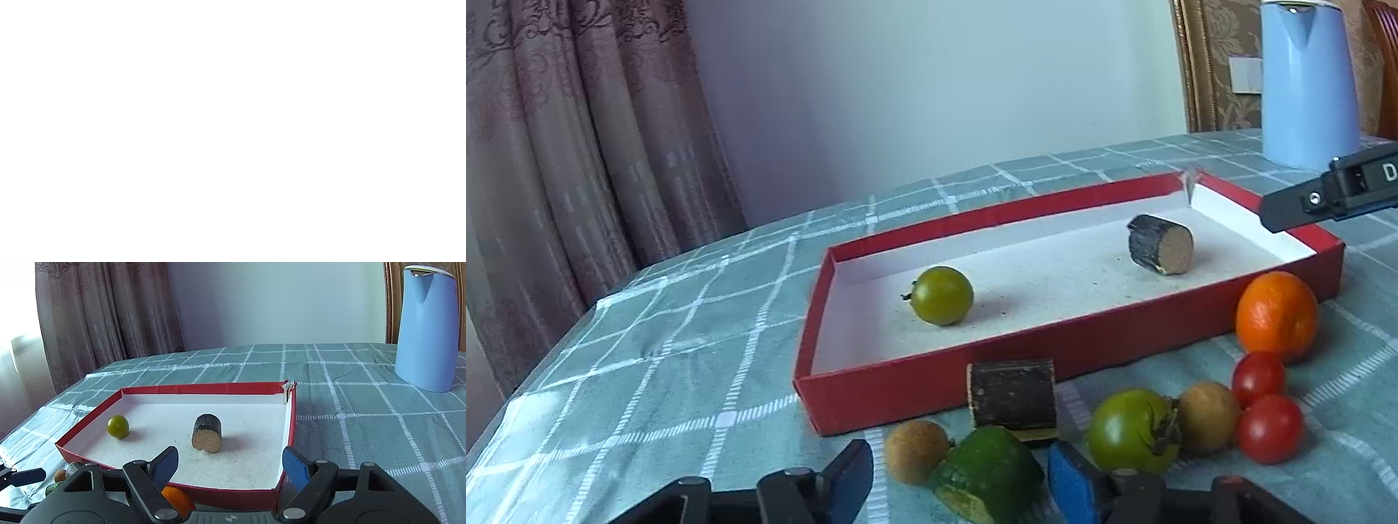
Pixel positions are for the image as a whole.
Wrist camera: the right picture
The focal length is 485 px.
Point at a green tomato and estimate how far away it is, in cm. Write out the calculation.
Location: (942, 297)
Endpoints: (919, 275), (965, 317)
Span in the image = sqrt((965 - 919)^2 + (317 - 275)^2) = 62 px
Physical span ≈ 3.6 cm
Distance from the camera = focal length * physical span / span in the image = 485 * 3.6 / 62 = 28.2 cm
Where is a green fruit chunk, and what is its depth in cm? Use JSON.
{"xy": [989, 485], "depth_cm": 14.1}
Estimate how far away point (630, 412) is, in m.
0.273
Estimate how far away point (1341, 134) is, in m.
0.433
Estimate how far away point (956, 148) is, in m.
1.177
